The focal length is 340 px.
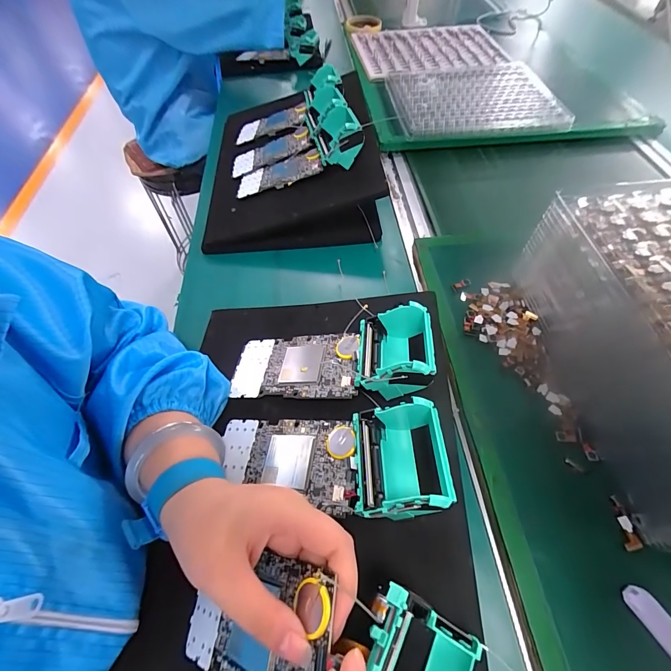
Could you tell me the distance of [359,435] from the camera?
247 millimetres

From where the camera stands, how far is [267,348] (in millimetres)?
358

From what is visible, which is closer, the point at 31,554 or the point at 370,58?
the point at 31,554

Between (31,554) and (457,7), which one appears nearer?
(31,554)

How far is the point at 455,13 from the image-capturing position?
1387 millimetres

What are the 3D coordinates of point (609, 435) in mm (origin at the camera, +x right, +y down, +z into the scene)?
(239, 87, 300)

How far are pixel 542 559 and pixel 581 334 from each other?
204mm

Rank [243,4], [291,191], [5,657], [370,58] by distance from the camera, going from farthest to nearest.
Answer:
[370,58], [243,4], [291,191], [5,657]

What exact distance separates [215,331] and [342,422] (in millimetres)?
205

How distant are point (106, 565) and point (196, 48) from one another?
41.03 inches

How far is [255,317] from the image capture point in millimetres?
391

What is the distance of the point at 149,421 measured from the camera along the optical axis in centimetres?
26.6

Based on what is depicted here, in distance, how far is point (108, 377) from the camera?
0.263 meters

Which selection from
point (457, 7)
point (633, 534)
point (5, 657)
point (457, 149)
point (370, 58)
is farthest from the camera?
point (457, 7)

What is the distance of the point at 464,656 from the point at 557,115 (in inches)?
29.75

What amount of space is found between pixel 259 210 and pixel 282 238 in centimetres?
5.1

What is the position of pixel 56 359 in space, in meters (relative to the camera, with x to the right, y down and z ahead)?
(-0.187, 0.016, 0.230)

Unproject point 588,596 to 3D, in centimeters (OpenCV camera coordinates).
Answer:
(18.7, 19.3, 25.4)

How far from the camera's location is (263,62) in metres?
0.812

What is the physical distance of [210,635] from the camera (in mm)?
217

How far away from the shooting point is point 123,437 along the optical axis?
26.2 centimetres

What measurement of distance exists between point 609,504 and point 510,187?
483 millimetres

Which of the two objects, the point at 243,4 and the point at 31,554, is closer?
the point at 31,554
